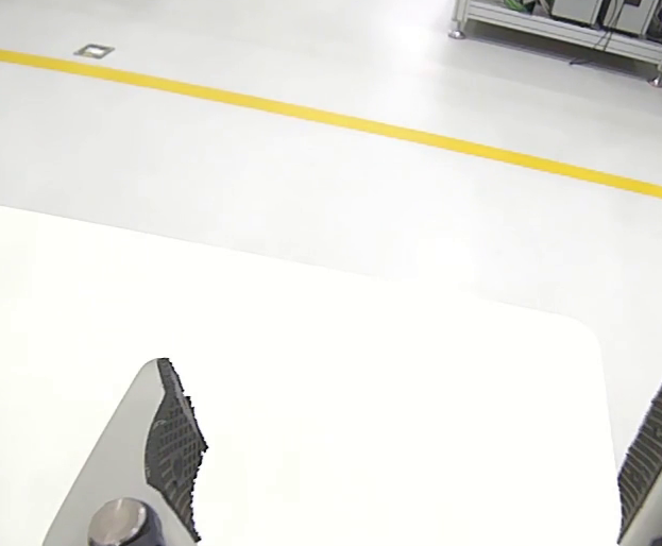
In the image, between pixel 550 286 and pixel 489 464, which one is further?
pixel 550 286

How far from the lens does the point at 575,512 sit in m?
0.29

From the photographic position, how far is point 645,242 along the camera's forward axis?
157.2 cm

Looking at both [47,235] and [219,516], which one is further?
[47,235]

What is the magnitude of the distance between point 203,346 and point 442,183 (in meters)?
1.50

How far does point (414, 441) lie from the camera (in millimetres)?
336

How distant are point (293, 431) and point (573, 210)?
161.4cm

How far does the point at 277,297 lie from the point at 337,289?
1.92 inches

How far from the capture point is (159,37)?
256.3cm

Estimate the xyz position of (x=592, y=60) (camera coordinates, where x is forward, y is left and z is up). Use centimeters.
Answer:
(272.8, -140.7, 119.6)

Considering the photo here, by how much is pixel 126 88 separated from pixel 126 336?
6.636ft

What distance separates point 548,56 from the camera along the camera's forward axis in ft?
8.86

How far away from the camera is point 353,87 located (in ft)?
7.48

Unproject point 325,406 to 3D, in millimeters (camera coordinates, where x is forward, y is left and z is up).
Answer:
(360, 9, -96)

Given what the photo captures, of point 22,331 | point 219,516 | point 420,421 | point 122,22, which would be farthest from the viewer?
point 122,22

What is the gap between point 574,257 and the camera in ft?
4.94

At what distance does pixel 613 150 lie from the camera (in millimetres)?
2017

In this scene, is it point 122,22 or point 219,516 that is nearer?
point 219,516

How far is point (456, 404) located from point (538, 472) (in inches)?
2.99

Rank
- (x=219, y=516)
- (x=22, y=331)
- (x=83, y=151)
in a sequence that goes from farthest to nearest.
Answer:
1. (x=83, y=151)
2. (x=22, y=331)
3. (x=219, y=516)

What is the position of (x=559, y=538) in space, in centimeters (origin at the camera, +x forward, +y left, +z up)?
(28.1, -13.6, -16.8)

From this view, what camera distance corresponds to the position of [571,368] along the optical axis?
381mm

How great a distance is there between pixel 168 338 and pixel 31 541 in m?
0.15
